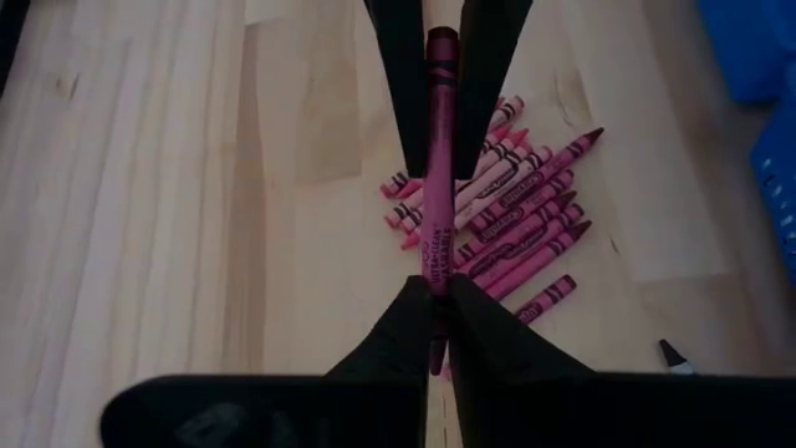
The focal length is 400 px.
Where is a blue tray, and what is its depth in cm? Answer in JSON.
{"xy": [750, 25], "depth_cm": 17.9}
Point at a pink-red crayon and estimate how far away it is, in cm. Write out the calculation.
Pixel: (520, 242)
Edges: (513, 229), (532, 254)
Size in pixels = √((532 - 513)² + (254 - 229)²) = 31 px
Actual size ≈ 1.6 cm
Distance from the camera = focal length × actual size / size in pixels = 400 × 1.6 / 31 = 20.6 cm
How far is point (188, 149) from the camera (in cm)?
29.1
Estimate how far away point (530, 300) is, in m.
0.204
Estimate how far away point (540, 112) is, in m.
0.236
